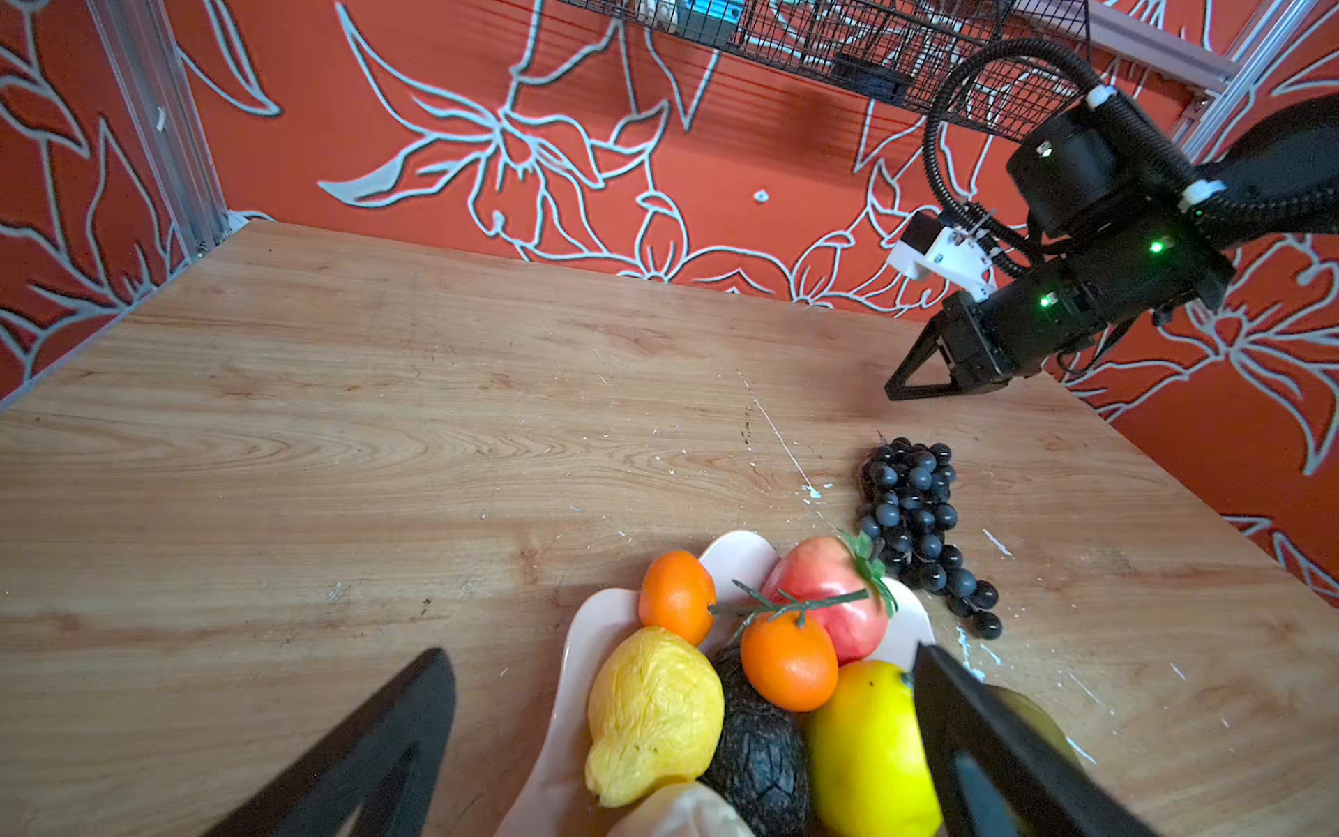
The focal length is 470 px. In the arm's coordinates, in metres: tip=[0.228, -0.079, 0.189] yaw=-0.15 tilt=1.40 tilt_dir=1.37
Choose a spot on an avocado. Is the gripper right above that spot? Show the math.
Avocado: pixel (761, 747)
Spot straight below the gripper: below the picture
Gap right in the picture ≈ 0.067 m
Gap up in the picture ≈ 0.032 m
Picture right, in the arm's axes = (cos(yaw), sin(yaw)) = (cos(-0.15), sin(-0.15)) = (0.989, -0.149)
Picture up, in the arm's axes = (-sin(yaw), cos(yaw)) = (0.149, 0.989)
Move = gap right × picture right + gap up × picture up = 0.067 × (0.989, -0.149) + 0.032 × (0.149, 0.989) = (0.071, 0.022) m
Target = tip + move = (0.228, -0.079) + (0.071, 0.022) = (0.299, -0.057) m
Length of the move = √(0.071² + 0.022²) = 0.074 m
Lined up (within 0.02 m)? 0.074 ≥ 0.02, so no
